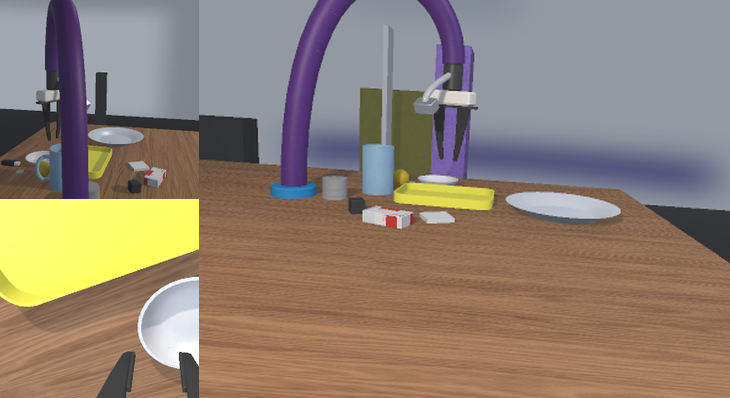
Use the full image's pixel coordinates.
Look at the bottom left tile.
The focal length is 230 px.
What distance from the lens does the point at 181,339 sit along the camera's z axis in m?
0.213

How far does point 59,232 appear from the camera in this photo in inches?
7.47

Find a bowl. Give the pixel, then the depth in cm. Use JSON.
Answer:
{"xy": [195, 321], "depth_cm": 20.0}

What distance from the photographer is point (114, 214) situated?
173 mm

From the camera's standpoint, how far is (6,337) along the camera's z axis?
26.2 cm

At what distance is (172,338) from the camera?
8.42 inches

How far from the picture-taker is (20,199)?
0.185m
